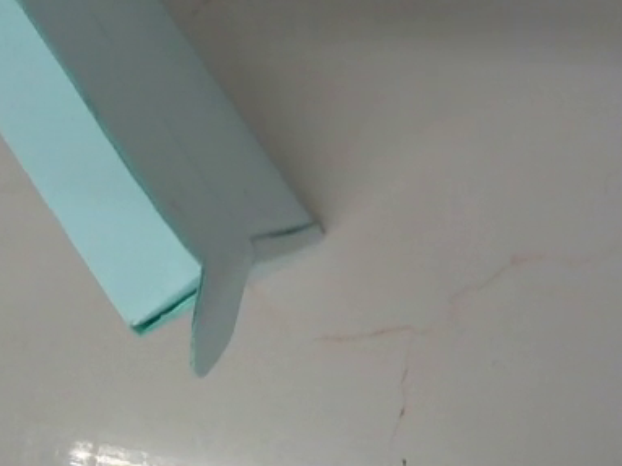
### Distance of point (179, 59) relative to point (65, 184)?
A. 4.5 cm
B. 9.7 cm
B.

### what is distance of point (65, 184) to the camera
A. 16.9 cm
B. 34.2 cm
A.

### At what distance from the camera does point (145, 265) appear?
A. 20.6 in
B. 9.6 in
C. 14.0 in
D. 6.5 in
D.

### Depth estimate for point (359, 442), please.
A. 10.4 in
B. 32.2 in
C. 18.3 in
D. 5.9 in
A.

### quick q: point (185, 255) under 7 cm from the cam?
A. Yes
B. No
B.

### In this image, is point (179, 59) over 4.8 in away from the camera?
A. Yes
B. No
A.

